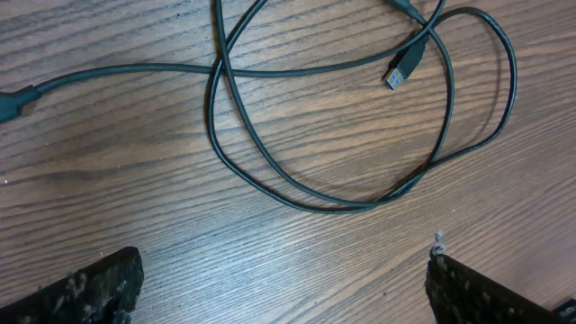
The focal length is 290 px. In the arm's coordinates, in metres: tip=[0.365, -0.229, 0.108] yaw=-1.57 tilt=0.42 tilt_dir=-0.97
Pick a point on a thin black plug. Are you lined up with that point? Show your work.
Thin black plug: at (16, 99)
Spot straight below the gripper: (229, 176)
Gap right in the picture: about -0.108 m
Gap up in the picture: about 0.051 m
Picture right, in the arm's axes = (cos(yaw), sin(yaw)) = (cos(-1.57), sin(-1.57)) = (0.001, -1.000)
Picture up, in the arm's axes = (-sin(yaw), cos(yaw)) = (1.000, 0.001)
Move = gap right * picture right + gap up * picture up = -0.108 * (0.001, -1.000) + 0.051 * (1.000, 0.001) = (0.051, 0.108) m
Goal = tip + move = (0.365, -0.229) + (0.051, 0.108) = (0.416, -0.121) m
Length of the move = sqrt(0.051^2 + 0.108^2) = 0.119 m
Lined up (within 0.02 m)? 0.119 >= 0.02, so no
